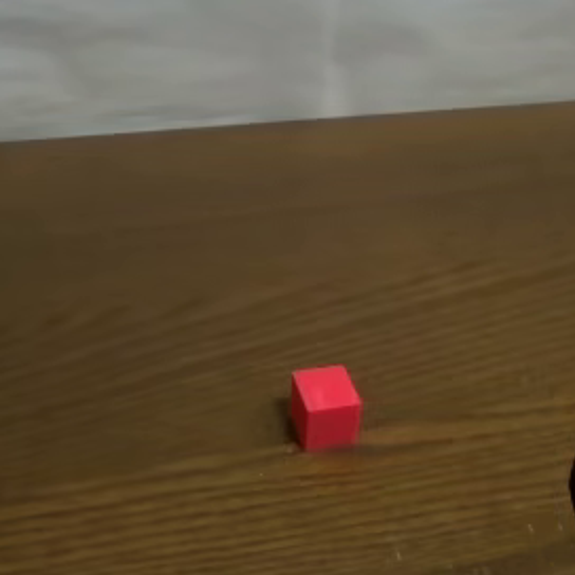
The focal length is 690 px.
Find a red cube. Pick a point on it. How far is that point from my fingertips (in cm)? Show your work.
Where the fingertips would meet: pixel (236, 458), depth ≈ 9.6 cm
Red cube: pixel (326, 404), depth ≈ 31.2 cm
Ahead = object depth - fingertip depth = 31.2 - 9.6 = 21.6 cm
Right of the fingertips ≈ 4.2 cm
Down from the fingertips ≈ 5.6 cm
Straight-line distance = √(ahead² + right² + down²) = √(21.6² + 4.2² + 5.6²) = 22.7 cm
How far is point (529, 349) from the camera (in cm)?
38.5
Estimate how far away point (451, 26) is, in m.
0.666
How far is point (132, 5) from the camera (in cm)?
58.7
